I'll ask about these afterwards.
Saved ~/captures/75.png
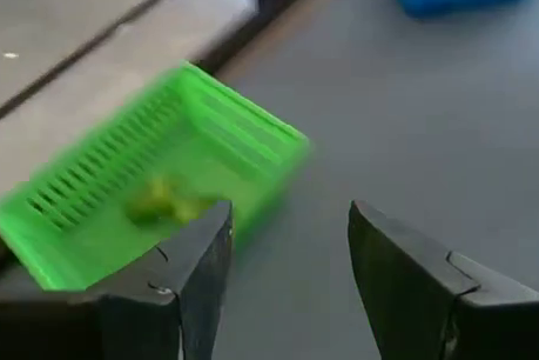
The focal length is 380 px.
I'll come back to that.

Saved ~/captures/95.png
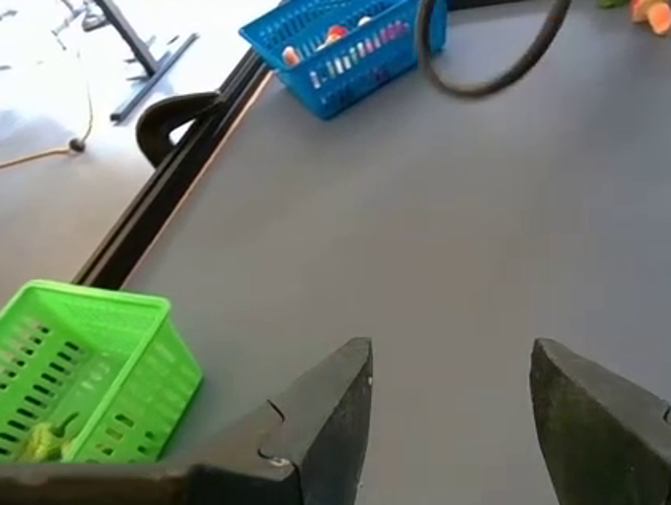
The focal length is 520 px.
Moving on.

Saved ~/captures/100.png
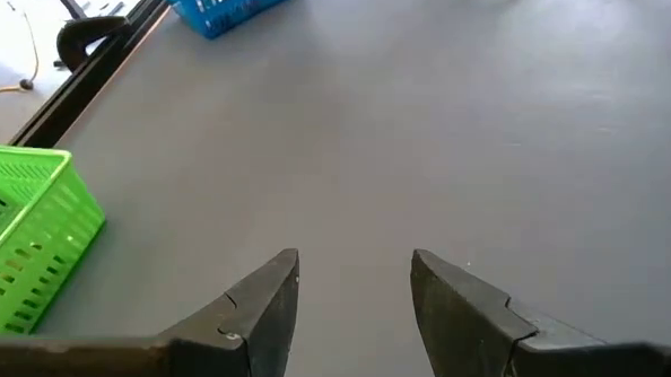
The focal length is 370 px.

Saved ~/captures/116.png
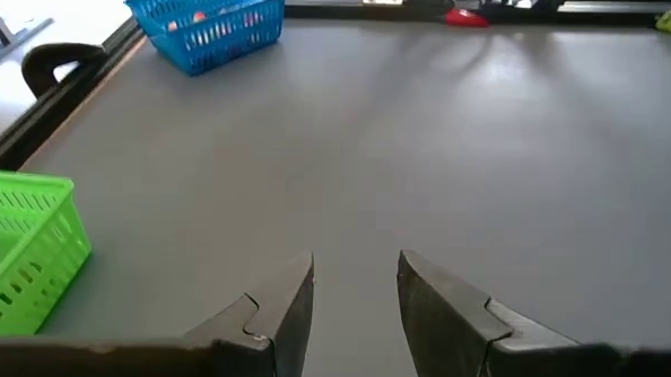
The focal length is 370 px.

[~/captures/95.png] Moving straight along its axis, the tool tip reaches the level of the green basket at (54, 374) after 6 inches.
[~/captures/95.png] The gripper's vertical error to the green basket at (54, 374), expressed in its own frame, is 4 inches down.
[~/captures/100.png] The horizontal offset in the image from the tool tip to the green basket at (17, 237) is 7 inches to the left.
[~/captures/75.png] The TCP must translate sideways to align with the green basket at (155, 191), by 3 inches to the left.
